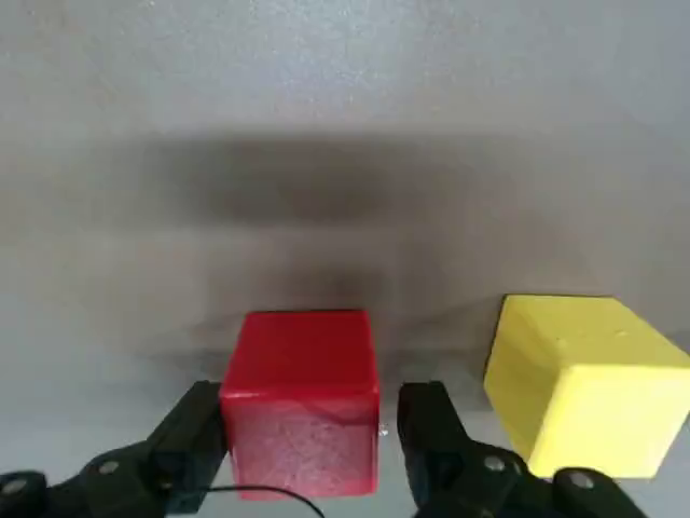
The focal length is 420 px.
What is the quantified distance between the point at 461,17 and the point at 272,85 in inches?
2.50

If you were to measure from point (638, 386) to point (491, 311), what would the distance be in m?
0.06

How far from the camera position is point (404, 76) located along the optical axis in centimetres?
13.5

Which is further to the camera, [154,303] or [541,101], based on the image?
[154,303]

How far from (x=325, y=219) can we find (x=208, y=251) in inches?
1.78

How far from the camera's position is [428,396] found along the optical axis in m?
0.13

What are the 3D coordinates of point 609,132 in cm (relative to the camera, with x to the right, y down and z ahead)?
(9.3, -4.7, 14.7)

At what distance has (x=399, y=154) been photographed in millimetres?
146

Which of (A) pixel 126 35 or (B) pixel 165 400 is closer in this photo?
(A) pixel 126 35

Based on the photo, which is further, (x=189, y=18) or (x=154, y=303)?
(x=154, y=303)

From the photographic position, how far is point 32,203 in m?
0.14

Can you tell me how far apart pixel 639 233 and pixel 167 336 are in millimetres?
194

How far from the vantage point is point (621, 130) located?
5.77 inches

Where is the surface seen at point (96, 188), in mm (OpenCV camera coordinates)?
(-88, -26, 144)

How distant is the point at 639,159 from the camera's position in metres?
0.15

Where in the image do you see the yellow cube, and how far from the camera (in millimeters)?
[582,383], 130 millimeters

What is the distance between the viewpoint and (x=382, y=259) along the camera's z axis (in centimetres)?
16.1

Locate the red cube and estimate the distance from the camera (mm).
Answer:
[302, 395], 122 mm

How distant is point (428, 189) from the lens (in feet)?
0.50
